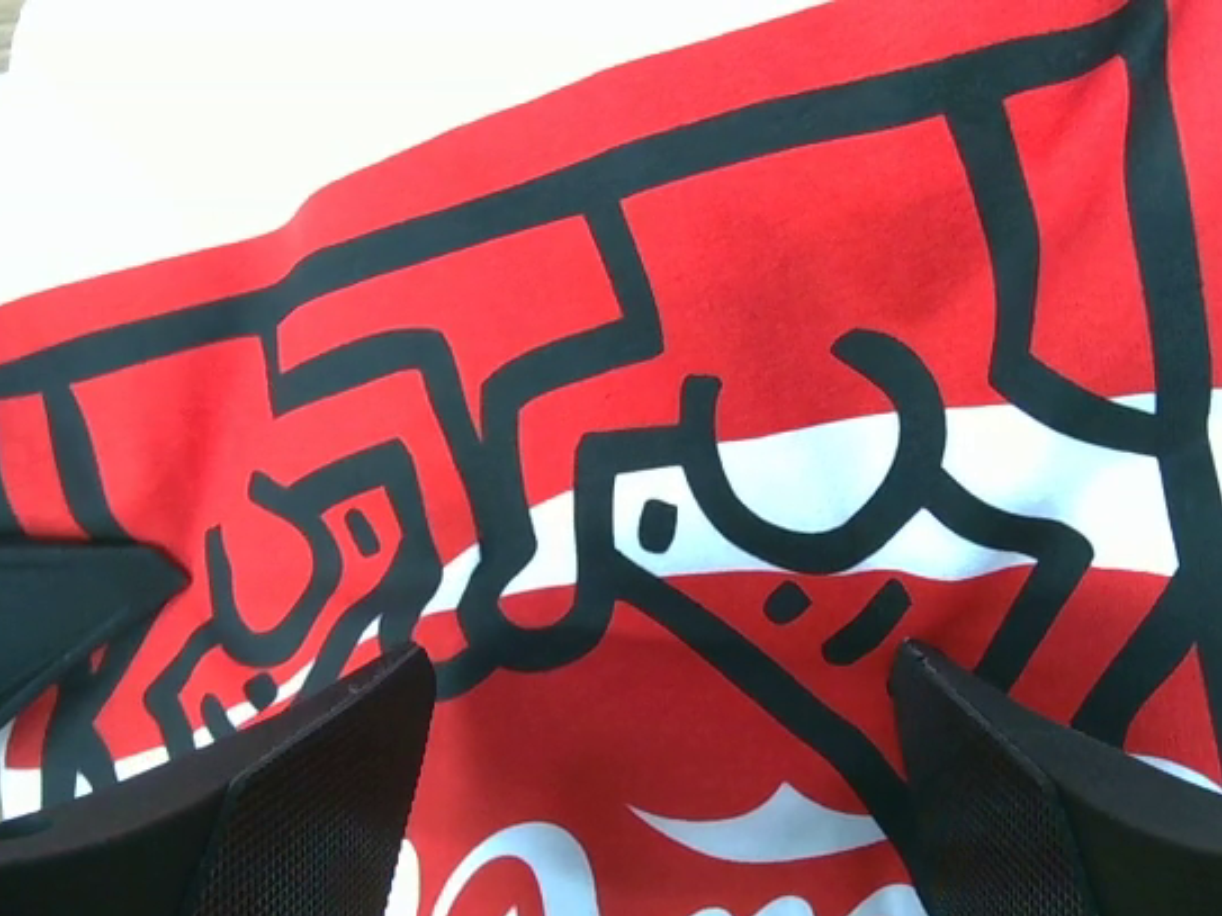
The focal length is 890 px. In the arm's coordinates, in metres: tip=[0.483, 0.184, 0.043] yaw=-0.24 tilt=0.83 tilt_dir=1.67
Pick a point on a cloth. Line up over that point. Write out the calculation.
Cloth: at (658, 361)
Where the gripper would land: (661, 658)
Offset right in the picture: about 0.001 m
Offset up in the picture: about 0.050 m
Picture right, in the arm's axes = (cos(yaw), sin(yaw)) = (cos(-0.24), sin(-0.24)) = (0.971, -0.238)
Picture up, in the arm's axes = (-sin(yaw), cos(yaw)) = (0.238, 0.971)
Move = offset right * picture right + offset up * picture up = 0.001 * (0.971, -0.238) + 0.050 * (0.238, 0.971) = (0.013, 0.048) m
Target = tip + move = (0.483, 0.184) + (0.013, 0.048) = (0.496, 0.232) m
Length of the move = sqrt(0.013^2 + 0.048^2) = 0.050 m
Already lined up (within 0.02 m)? 0.050 >= 0.02, so no
